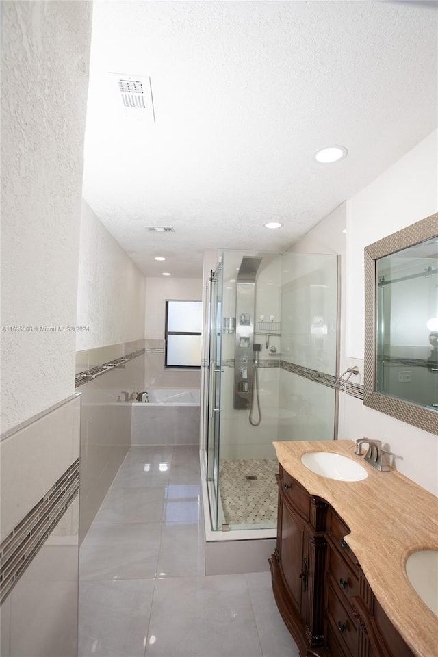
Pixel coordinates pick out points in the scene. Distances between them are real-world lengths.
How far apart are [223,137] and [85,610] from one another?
258 cm

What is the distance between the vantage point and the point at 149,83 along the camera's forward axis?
1.17 m

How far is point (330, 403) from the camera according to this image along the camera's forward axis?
2330 millimetres

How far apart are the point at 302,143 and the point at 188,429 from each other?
142 inches

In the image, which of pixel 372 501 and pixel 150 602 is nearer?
pixel 372 501

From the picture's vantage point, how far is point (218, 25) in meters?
0.95

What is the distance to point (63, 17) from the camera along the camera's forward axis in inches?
28.0

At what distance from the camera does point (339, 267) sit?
2.25 m

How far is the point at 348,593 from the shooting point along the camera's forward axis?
3.64 ft

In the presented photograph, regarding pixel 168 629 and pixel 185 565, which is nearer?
pixel 168 629

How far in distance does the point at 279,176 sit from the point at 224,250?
0.76 m

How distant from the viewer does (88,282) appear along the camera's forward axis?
7.89 feet

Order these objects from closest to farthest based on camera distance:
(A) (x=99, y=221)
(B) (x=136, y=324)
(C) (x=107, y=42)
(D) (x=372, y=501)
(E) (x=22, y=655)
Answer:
(E) (x=22, y=655) → (C) (x=107, y=42) → (D) (x=372, y=501) → (A) (x=99, y=221) → (B) (x=136, y=324)

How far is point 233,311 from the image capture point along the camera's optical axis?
2717 mm

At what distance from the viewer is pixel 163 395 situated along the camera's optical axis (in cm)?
507

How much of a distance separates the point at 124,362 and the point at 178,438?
4.44 feet

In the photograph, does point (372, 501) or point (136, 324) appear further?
point (136, 324)

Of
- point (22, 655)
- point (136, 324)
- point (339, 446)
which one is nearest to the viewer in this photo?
point (22, 655)

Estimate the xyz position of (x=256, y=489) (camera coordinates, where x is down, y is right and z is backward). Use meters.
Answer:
(1.38, 0.32, -2.64)

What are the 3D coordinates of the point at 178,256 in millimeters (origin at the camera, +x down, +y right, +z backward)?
(-894, -504, -3830)

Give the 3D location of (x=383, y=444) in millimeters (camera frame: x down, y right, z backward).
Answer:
(631, 895, -1682)

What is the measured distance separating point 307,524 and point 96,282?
2284 mm

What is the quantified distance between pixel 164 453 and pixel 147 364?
5.75ft
